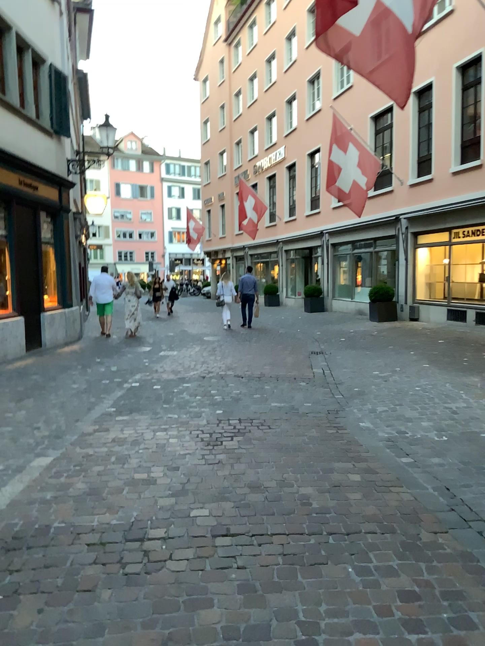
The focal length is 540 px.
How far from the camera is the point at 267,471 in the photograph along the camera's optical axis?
3779 mm

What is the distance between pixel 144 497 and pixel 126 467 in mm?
580

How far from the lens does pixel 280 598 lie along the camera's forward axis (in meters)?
2.26

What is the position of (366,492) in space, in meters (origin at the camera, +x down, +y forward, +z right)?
(1.11, 3.41, 0.79)

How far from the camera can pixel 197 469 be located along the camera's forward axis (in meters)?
3.84

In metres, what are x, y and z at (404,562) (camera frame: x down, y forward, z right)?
(1.17, 2.55, 0.77)

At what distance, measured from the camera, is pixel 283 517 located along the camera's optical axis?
3.05 m

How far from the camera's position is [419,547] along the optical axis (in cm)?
270

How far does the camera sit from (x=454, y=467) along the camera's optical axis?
3848mm

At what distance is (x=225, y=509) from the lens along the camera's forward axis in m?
3.16

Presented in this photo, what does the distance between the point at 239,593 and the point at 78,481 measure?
68.6 inches

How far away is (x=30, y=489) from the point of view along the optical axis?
3570 millimetres

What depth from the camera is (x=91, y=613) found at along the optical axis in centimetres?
221

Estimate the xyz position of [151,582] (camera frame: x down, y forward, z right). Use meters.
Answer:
(1.19, 2.40, -0.40)
